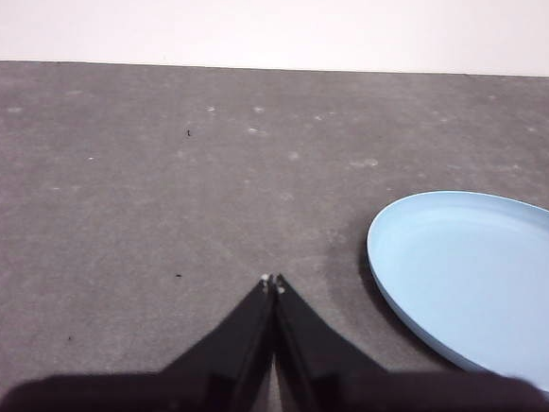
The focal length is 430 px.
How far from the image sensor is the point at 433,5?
0.732m

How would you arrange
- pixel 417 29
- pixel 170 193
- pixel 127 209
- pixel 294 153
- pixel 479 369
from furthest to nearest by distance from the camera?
pixel 417 29 → pixel 294 153 → pixel 170 193 → pixel 127 209 → pixel 479 369

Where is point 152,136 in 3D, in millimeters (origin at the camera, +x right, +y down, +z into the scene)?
(-138, -79, 485)

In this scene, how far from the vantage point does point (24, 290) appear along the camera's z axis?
277 millimetres

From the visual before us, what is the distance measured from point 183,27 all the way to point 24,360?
59.1cm

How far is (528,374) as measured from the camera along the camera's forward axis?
9.81 inches

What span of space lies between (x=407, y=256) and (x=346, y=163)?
0.161m

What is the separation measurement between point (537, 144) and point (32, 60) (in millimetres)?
748

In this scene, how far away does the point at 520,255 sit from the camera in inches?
13.50

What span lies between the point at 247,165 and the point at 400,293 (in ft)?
0.697

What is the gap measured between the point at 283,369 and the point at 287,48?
70.3 cm

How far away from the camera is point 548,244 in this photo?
0.353 meters

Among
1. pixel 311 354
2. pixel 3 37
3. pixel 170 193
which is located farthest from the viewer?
pixel 3 37

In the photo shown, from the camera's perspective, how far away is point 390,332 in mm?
273

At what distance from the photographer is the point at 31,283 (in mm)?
283

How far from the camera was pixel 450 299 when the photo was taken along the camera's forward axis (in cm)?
29.7

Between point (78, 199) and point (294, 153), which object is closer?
point (78, 199)

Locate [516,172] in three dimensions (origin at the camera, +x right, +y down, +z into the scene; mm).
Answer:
(270, -38, 483)

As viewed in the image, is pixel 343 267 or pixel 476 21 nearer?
pixel 343 267

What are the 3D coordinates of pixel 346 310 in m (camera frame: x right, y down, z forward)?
(0.048, 0.069, 0.286)

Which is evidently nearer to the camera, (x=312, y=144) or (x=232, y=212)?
(x=232, y=212)

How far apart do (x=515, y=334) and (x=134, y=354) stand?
9.19 inches

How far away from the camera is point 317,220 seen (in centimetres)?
37.0
